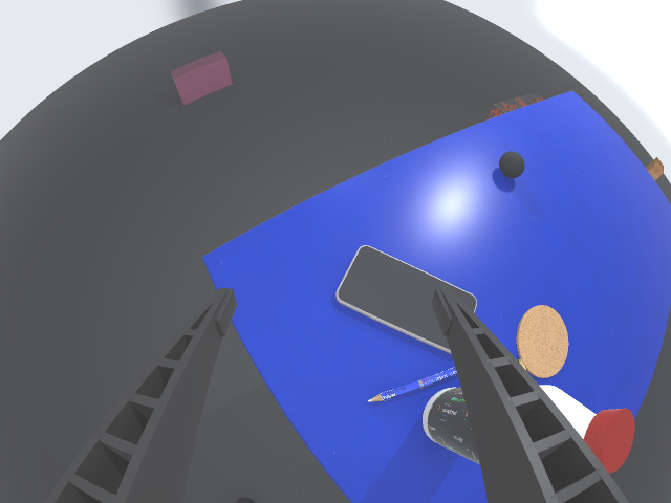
nearest to cam (the pencil at (414, 386)|the ball at (512, 165)): the pencil
depth of the phone at (396, 294): 279 mm
the coaster at (542, 342) depth: 259 mm
straight-line distance the ball at (512, 165) to point (338, 474): 449 mm
point (316, 281) depth: 291 mm
spatial distance the coaster at (542, 342) to point (316, 281): 284 mm
point (347, 68) camera range: 1622 mm
farther from viewpoint point (272, 77) vs point (338, 474): point (272, 77)
